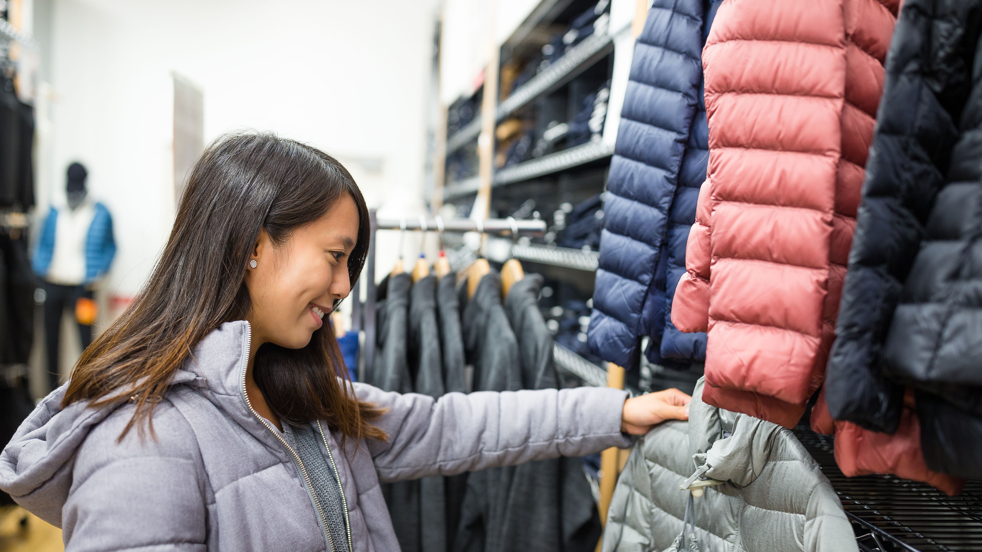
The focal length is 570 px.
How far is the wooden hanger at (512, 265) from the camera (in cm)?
166.0
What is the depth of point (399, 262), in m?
1.655
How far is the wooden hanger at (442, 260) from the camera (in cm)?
173.7
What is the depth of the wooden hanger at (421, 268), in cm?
169.1
